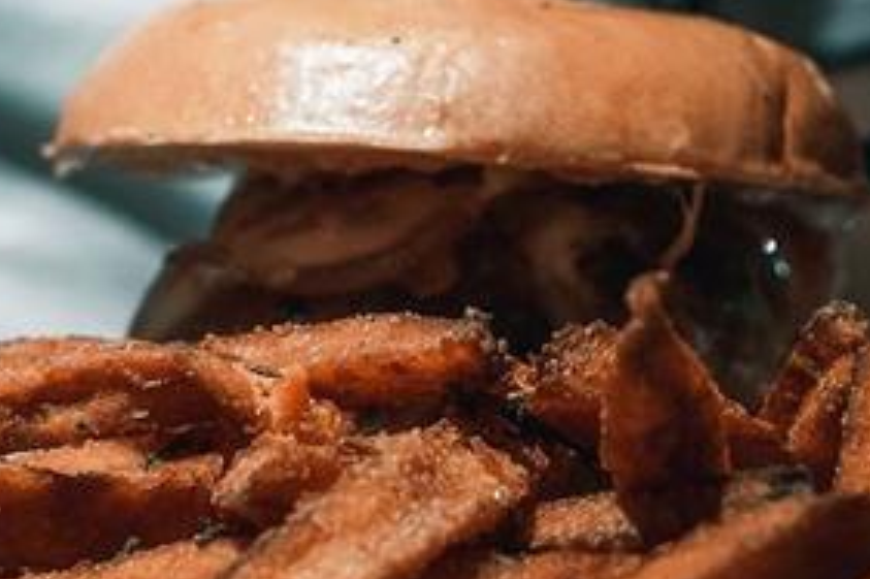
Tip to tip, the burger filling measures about 0.10 m.
